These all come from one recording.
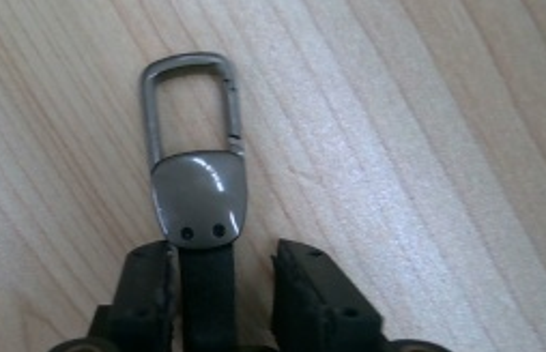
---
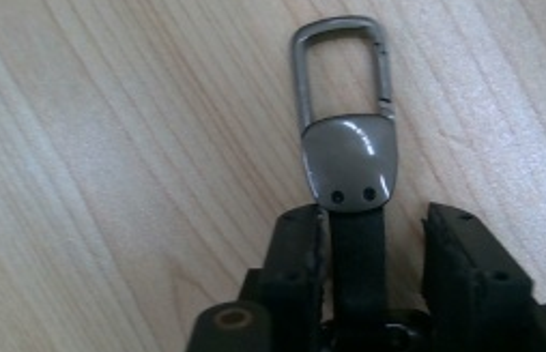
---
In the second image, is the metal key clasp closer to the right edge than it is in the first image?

yes

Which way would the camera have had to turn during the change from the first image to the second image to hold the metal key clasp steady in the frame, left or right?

right

